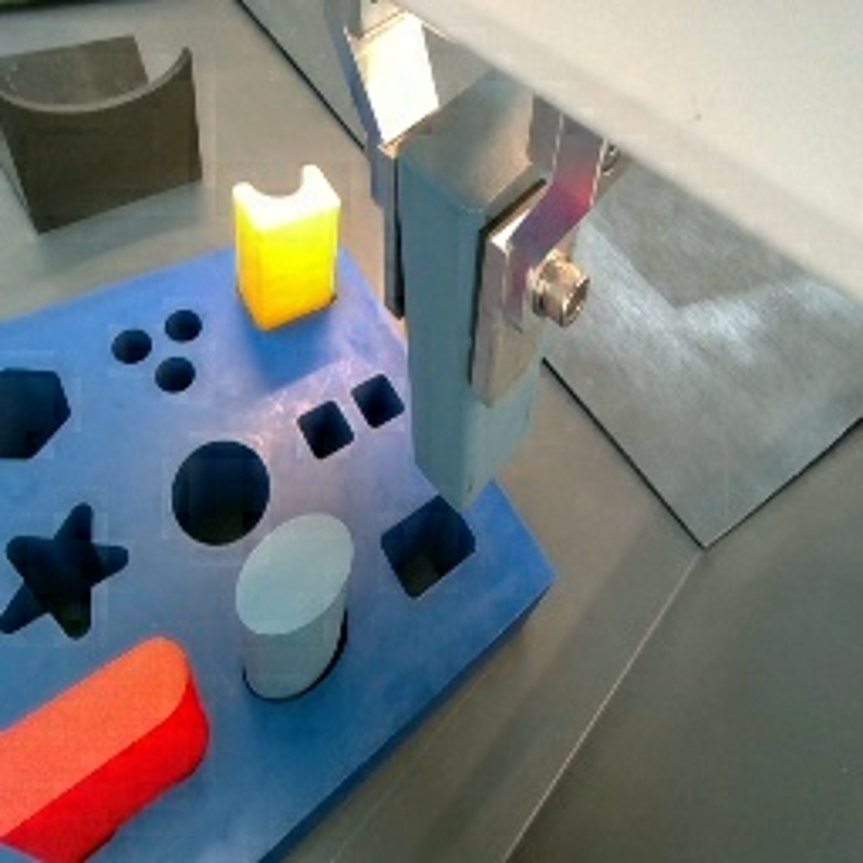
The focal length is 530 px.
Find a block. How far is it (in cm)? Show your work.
Position in the image: (284, 247)
Edges: (236, 250), (333, 245)
Span in the image = √((333 − 236)² + (250 − 245)²) = 97 px
True span ≈ 5.1 cm
Distance from the camera = focal length × true span / span in the image = 530 × 5.1 / 97 = 27.9 cm
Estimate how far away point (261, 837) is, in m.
0.19
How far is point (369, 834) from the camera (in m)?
0.24
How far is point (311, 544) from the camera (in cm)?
18.7
